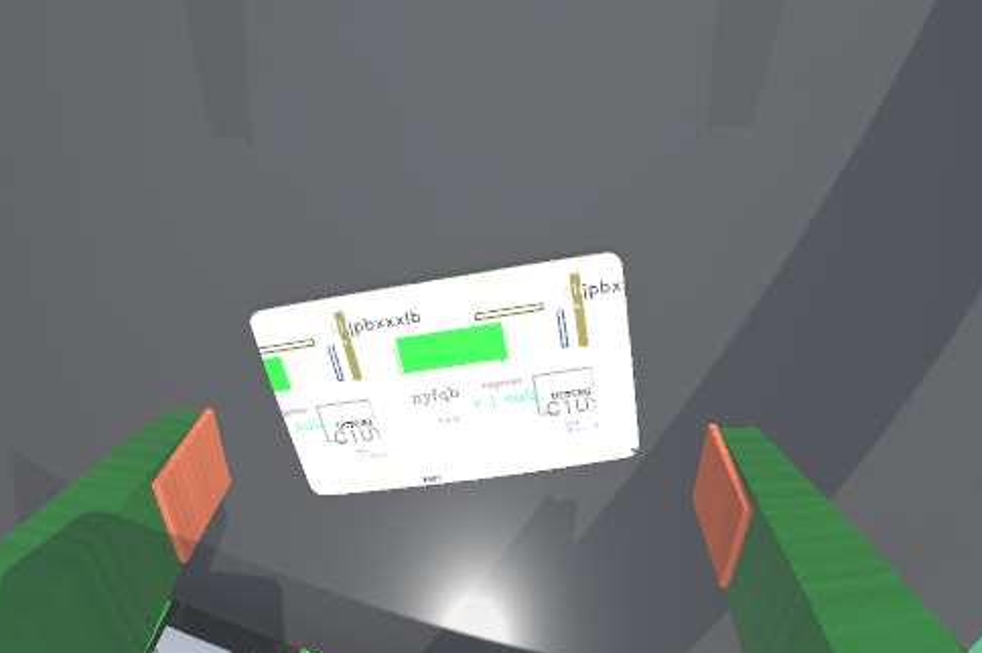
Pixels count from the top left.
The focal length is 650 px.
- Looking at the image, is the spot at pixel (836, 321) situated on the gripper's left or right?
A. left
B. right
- B
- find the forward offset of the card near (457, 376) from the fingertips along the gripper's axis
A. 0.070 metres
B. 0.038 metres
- B
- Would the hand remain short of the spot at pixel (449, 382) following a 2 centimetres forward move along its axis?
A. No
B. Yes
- B
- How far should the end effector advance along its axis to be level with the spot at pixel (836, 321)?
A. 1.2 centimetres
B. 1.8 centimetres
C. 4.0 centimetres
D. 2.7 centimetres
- C
